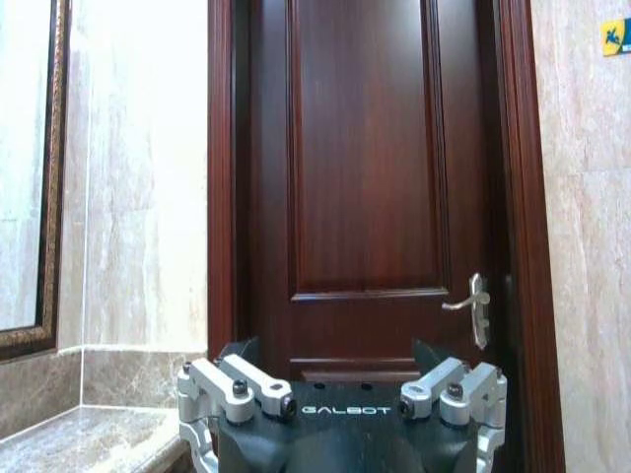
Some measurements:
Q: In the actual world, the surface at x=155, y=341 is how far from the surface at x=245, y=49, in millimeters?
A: About 667 millimeters.
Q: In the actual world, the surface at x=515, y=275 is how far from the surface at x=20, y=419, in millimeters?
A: About 1151 millimeters.
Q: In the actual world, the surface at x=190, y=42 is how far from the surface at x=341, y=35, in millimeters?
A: About 430 millimeters.
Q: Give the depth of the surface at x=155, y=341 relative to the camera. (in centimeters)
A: About 83.8 centimeters.
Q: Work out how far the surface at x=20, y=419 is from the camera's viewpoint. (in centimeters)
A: About 72.3 centimeters.
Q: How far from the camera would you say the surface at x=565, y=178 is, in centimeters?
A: About 72.3 centimeters.
